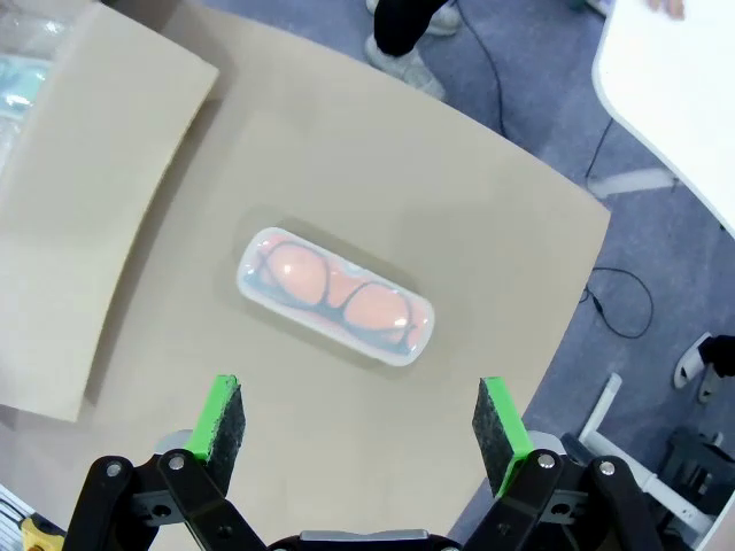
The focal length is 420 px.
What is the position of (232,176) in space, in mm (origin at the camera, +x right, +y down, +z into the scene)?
(-113, -90, 328)

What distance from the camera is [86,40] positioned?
0.710 ft

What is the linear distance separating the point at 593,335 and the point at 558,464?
1.45 metres

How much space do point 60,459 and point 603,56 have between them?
74.3cm

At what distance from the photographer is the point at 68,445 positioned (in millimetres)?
333

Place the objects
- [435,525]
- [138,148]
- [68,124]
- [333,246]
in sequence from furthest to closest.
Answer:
[435,525], [333,246], [138,148], [68,124]

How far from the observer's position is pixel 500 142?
0.35 m

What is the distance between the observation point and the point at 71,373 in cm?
29.2

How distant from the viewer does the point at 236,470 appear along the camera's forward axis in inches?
13.92

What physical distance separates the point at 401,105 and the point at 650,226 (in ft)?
4.67

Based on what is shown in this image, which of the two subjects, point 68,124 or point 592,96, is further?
point 592,96

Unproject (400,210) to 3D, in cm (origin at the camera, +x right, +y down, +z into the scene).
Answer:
(2.7, -6.1, 34.5)

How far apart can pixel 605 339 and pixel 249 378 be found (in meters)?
1.38

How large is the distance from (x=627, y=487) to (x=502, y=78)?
54.26 inches

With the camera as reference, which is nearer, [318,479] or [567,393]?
[318,479]

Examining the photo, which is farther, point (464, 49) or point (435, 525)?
point (464, 49)

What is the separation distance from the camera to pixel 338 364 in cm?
35.3

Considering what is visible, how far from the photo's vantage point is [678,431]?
1.42 m

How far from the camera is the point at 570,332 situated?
131.3 centimetres

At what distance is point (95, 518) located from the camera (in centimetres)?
6.7

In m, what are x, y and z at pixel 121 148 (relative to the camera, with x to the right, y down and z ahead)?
(-0.188, -0.102, 0.266)

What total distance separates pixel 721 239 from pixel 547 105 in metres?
1.06

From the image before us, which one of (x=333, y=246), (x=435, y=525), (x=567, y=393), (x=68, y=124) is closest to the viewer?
(x=68, y=124)
